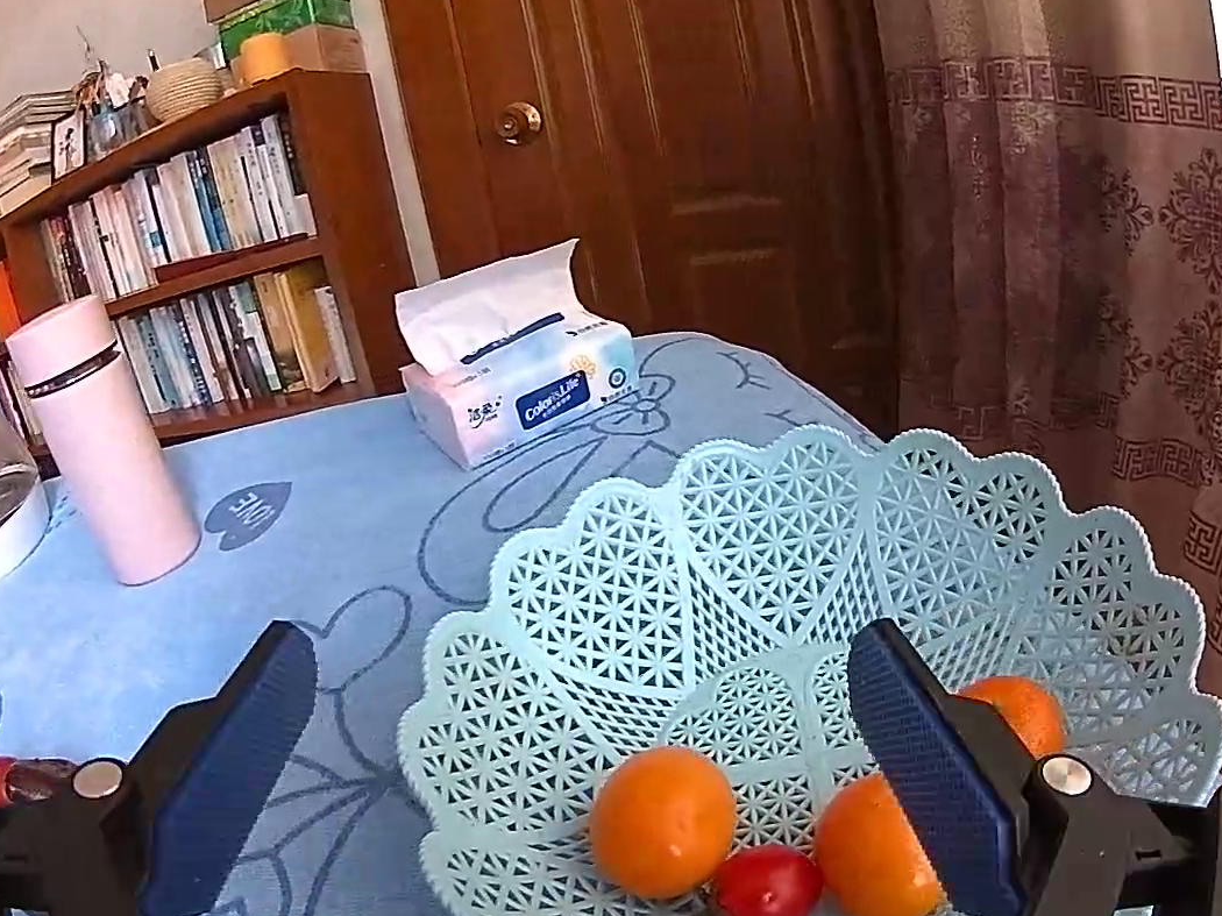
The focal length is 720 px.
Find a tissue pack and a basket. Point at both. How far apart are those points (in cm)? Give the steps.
Tissue pack: pixel (527, 362), depth ≈ 42.1 cm
Basket: pixel (696, 609), depth ≈ 25.1 cm
Offset in the image plane ≈ 12.8 cm
Depth offset = 42.1 - 25.1 = 17.0 cm
Straight-line distance = √(offset in the image plane² + depth offset²) = √(12.8² + 17.0²) = 21.3 cm
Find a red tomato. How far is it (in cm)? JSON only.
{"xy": [767, 887], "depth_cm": 13.7}
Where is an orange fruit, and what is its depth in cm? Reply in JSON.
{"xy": [663, 814], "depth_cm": 15.4}
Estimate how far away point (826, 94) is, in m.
1.02
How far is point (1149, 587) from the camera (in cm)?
15.2
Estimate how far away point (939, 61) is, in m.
0.67
